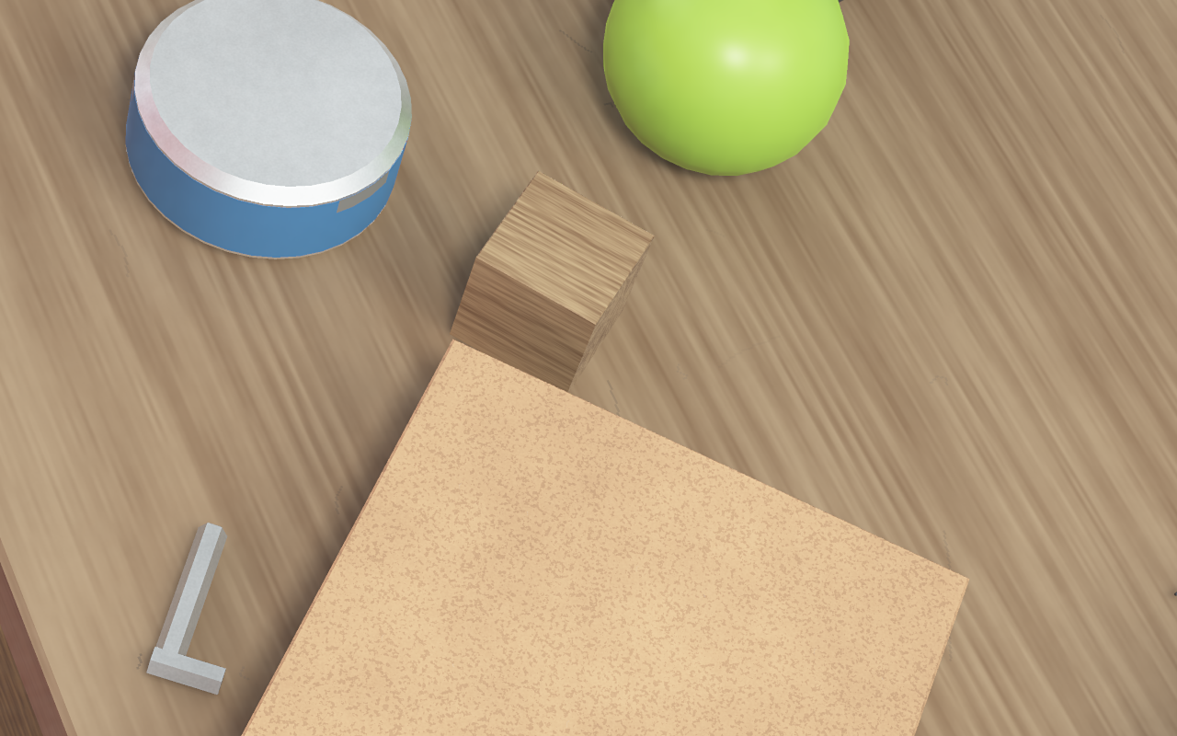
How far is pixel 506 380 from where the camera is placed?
2.654ft

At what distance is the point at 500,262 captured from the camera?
2.729ft

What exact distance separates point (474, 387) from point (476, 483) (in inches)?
1.27

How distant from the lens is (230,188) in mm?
834

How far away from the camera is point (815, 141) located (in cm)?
94.4

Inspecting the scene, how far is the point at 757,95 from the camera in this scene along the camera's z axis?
87.2cm

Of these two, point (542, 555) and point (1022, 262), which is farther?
point (1022, 262)

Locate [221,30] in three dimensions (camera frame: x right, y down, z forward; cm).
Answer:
(-11.3, -10.3, 86.4)

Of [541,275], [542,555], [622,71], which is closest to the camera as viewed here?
[542,555]

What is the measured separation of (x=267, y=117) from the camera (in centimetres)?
84.9

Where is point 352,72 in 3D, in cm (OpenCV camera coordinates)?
(-7.3, -9.1, 86.7)

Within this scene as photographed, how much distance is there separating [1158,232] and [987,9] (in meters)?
0.105

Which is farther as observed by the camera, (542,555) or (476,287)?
(476,287)

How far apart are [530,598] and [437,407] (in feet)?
0.213

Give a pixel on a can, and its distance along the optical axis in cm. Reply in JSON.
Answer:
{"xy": [267, 125], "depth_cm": 84.7}

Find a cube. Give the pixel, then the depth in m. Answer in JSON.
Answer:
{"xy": [551, 282], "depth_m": 0.832}

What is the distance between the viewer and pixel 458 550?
0.773 m

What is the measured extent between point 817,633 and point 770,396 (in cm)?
11.4

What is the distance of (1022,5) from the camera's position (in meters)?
1.005
